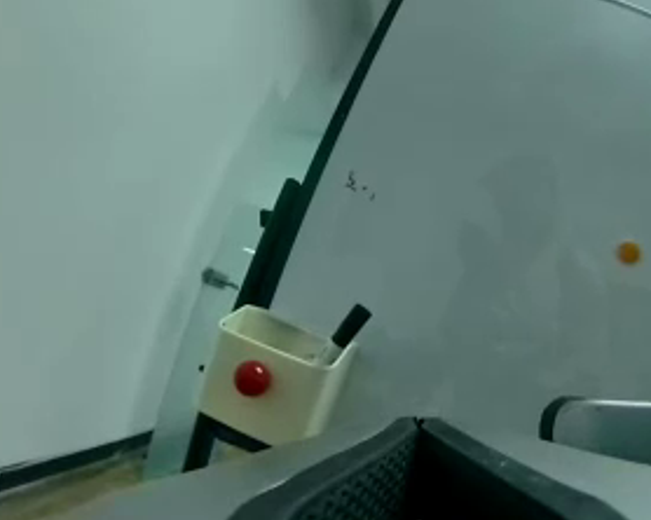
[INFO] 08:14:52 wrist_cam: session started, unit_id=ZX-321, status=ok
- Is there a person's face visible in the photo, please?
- No, there isn't.
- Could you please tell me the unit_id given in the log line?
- ZX-321
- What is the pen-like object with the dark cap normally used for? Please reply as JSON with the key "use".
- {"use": "writing or drawing"}
- Along the viewing direction, how far away is the surface at (x=282, y=216)? Use centimeters.
- Around 48.2 cm
- How much distance separates the camera from the whiteboard marker at (x=350, y=326)? Use centimeters.
- Around 32.8 cm
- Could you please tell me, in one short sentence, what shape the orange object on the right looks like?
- The orange object looks round.
- How far is the surface at (x=127, y=29) from where the picture was taken? Use centimeters.
- Around 112.0 cm
- Can you see whether the surface at (x=125, y=378) or the surface at (x=645, y=122) is farther from the camera?
- The surface at (x=125, y=378)
